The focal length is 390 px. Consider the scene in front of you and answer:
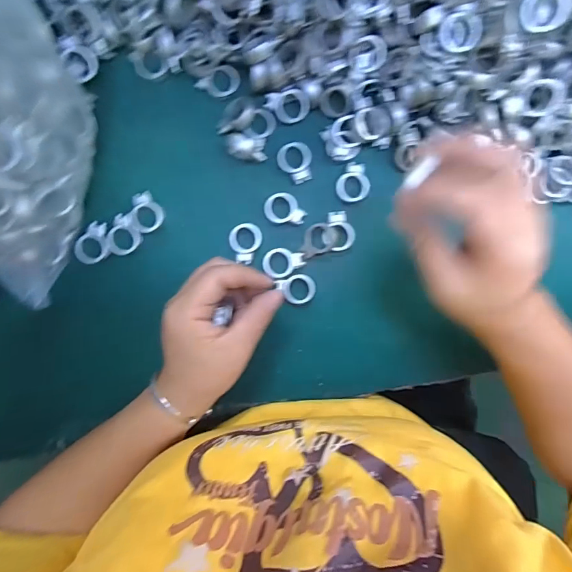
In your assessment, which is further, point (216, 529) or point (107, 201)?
point (107, 201)

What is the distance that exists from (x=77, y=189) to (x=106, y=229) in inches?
1.75

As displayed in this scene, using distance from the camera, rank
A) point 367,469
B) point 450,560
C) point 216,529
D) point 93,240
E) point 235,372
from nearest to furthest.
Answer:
1. point 450,560
2. point 216,529
3. point 367,469
4. point 235,372
5. point 93,240

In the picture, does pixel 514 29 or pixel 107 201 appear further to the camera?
pixel 107 201

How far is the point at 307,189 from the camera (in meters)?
0.340

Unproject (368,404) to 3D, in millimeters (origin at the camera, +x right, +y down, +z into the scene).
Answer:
(73, 105, 341)

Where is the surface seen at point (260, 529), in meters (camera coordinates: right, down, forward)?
(-0.014, 0.135, 0.215)

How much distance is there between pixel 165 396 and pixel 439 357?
237 millimetres

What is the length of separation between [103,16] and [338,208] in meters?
0.238

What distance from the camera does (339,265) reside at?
0.341 metres

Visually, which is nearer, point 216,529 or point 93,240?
point 216,529

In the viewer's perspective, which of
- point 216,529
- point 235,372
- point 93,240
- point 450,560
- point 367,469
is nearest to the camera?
point 450,560

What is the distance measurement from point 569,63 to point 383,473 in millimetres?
322

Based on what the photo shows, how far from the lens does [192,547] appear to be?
0.199 meters

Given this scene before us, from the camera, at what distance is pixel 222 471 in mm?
241

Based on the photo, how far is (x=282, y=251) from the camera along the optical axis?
13.26 inches

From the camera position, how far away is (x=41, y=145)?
252 millimetres

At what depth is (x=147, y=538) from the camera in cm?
20.2

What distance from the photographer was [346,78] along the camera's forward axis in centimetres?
31.9

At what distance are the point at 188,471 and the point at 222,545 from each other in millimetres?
53

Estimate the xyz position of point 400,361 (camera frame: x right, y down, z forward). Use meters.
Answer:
(0.105, 0.070, 0.355)

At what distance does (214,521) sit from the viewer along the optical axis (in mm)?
214

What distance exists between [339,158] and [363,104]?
4.6 centimetres
